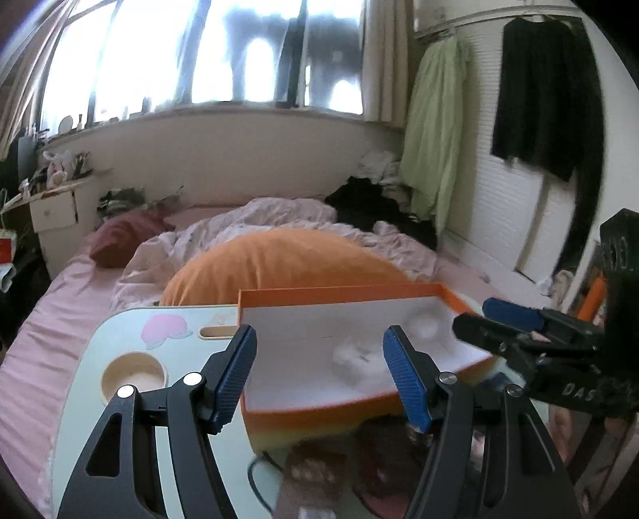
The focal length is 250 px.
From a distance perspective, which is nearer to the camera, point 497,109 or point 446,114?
point 497,109

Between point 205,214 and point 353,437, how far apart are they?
4.199 feet

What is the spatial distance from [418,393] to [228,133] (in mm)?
1440

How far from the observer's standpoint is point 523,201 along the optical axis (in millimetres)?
728

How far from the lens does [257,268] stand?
1.124ft

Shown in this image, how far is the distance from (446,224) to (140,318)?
134.6 centimetres

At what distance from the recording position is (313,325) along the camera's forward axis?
23.2cm

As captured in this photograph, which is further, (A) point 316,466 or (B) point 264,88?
(B) point 264,88

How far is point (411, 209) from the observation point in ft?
4.253

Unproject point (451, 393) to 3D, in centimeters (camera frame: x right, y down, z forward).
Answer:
(4.2, 4.0, 6.2)

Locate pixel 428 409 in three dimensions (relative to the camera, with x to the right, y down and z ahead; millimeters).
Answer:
(34, 44, 62)

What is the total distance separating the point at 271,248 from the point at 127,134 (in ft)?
4.538

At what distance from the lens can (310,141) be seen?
129.3cm

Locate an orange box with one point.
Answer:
(459, 298)

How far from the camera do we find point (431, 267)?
0.819 m

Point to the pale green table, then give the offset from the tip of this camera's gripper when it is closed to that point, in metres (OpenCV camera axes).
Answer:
[120,331], offset (-0.234, 0.041, 0.083)

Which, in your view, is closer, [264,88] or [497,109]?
[497,109]

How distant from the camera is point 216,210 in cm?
124.0

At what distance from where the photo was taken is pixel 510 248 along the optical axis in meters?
0.824
